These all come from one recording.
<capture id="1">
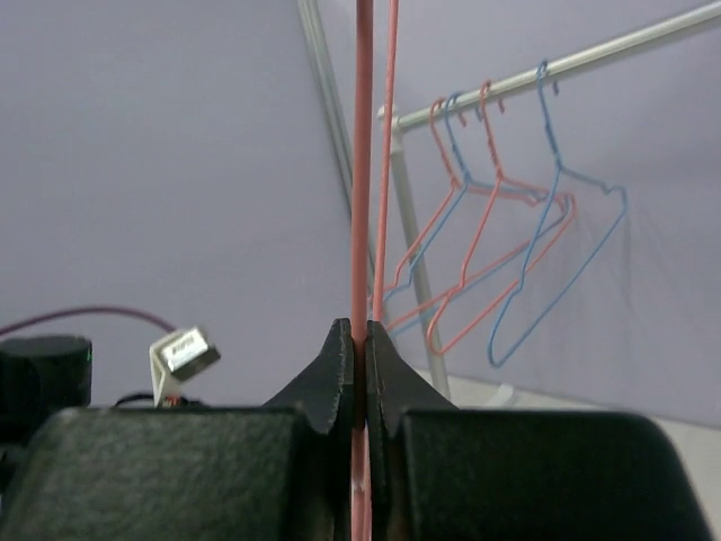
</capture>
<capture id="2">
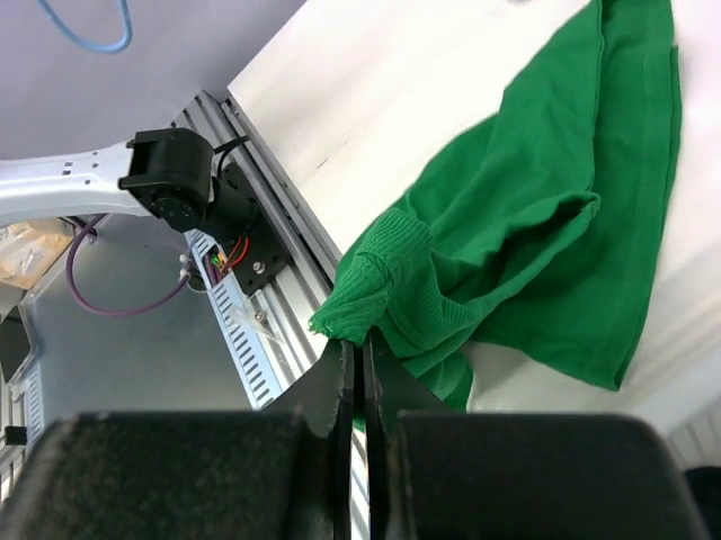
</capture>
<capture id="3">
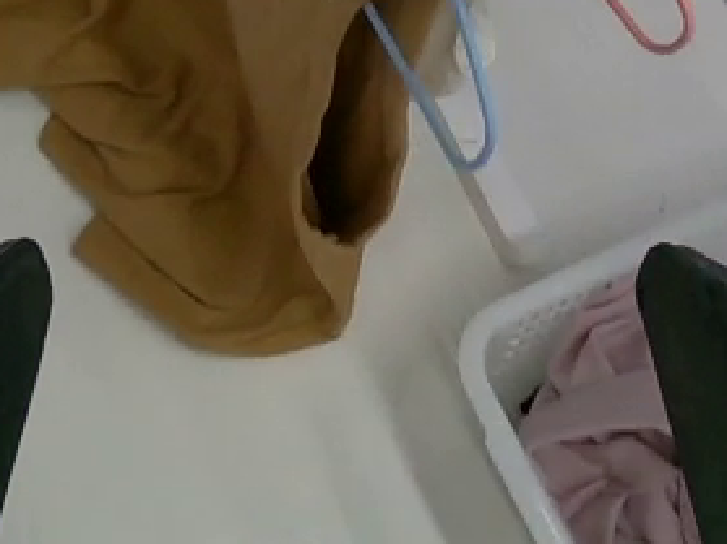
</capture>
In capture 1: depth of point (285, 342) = 90.2 cm
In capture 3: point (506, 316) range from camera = 56.2 cm
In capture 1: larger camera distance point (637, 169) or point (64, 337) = point (637, 169)
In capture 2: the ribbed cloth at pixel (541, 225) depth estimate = 32.5 cm
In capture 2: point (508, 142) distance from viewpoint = 36.5 cm
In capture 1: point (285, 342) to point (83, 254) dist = 39.3 cm
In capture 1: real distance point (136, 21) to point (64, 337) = 60.4 cm
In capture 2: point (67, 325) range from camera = 68.7 cm
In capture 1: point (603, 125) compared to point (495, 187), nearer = point (603, 125)
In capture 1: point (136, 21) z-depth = 70.9 cm
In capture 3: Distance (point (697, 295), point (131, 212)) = 53.6 cm
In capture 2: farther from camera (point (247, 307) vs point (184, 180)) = point (247, 307)
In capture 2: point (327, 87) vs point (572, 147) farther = point (327, 87)
